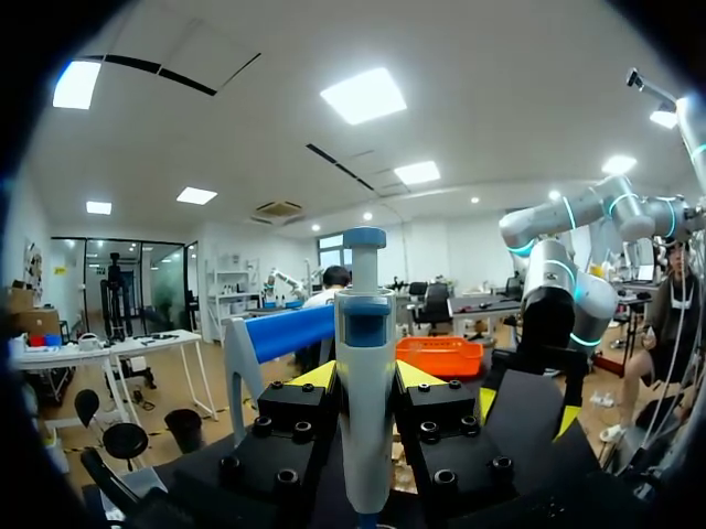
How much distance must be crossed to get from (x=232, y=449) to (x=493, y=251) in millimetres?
5566

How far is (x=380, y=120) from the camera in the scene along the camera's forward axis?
1998 millimetres

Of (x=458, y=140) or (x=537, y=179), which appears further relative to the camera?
(x=537, y=179)

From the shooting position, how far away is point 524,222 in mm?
556

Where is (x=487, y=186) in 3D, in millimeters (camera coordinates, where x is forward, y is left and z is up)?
(3515, -2162, 1568)

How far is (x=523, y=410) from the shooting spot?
0.37 metres

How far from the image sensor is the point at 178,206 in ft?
10.19

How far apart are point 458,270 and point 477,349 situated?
15.435ft

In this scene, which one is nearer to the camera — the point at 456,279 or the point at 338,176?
the point at 338,176

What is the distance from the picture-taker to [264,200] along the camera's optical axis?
371.2 cm

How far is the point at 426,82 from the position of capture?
1.42 m

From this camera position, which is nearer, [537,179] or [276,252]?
[537,179]

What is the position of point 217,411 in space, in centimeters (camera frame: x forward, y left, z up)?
(150.6, 129.1, -120.1)

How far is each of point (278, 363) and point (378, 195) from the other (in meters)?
3.31

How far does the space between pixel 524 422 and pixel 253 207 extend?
4675 millimetres

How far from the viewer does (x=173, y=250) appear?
4.35 m

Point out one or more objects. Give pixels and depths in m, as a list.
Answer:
- pipette (365, 408): 0.076 m

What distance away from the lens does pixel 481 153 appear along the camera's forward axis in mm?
2593
